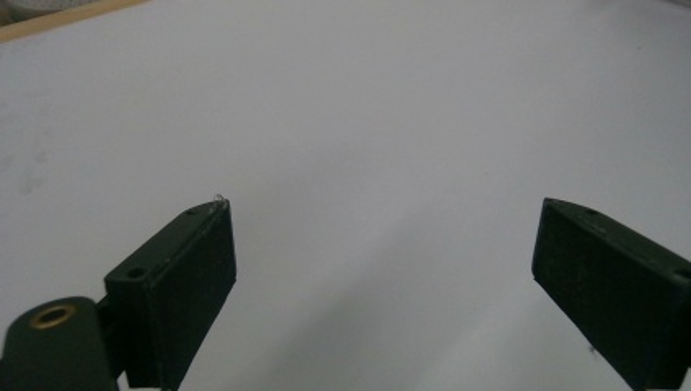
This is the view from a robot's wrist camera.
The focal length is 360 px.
Say the depth of the spot at <462, 241>.
Answer: 6.7 inches
Let me know the depth of the spot at <215, 48>.
Answer: 11.0 inches
how much further back is the spot at <243, 160> compared to the spot at <629, 370>
Answer: 5.4 inches
Does the spot at <585, 245> appear deeper in the image than the spot at <230, 67>? Yes or no?
Answer: no
Need depth of the spot at <611, 43> from the camera.
Answer: 11.1 inches
distance the spot at <243, 160> and the spot at <462, 241>
Answer: 5.0 inches
What's the 3D distance the spot at <629, 370> to the spot at <611, 43>?
Answer: 12.1 inches
